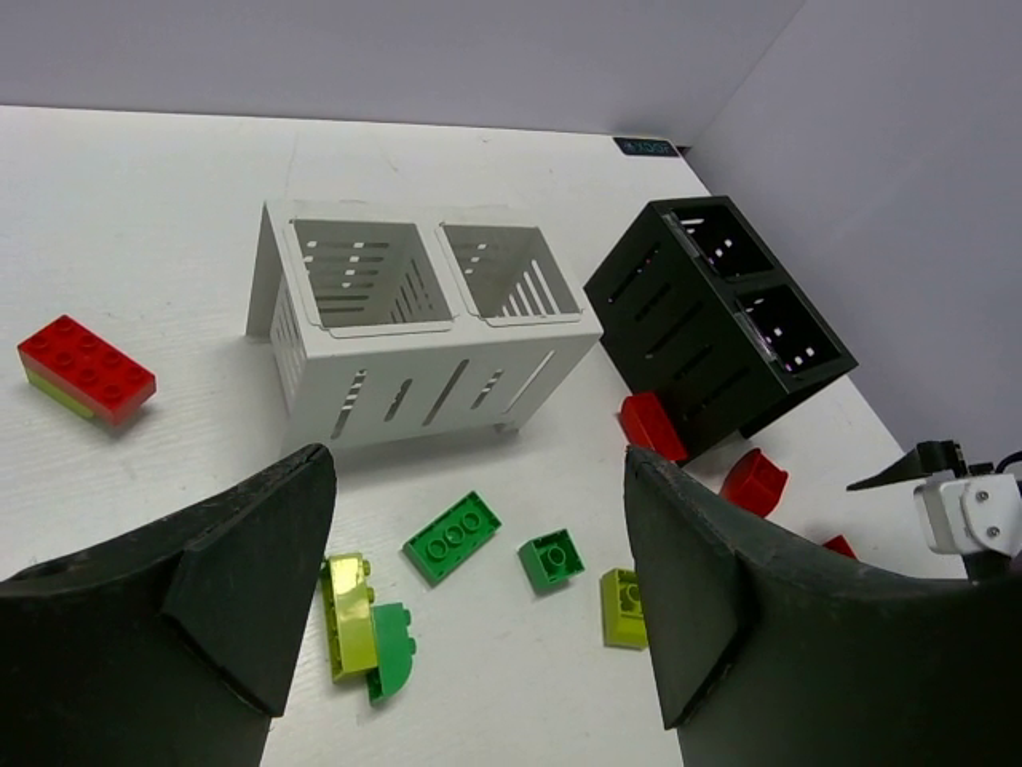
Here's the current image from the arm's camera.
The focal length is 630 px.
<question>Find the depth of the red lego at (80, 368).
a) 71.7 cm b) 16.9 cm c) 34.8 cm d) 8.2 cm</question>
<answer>c</answer>
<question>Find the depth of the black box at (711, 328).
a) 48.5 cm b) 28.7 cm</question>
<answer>a</answer>
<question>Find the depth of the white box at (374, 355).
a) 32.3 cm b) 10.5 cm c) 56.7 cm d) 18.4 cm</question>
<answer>a</answer>
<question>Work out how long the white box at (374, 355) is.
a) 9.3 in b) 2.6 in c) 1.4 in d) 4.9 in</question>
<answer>a</answer>
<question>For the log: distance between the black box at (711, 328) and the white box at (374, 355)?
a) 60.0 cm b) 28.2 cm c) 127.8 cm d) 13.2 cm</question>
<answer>b</answer>
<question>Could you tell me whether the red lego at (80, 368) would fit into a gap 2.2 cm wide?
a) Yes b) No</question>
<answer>b</answer>
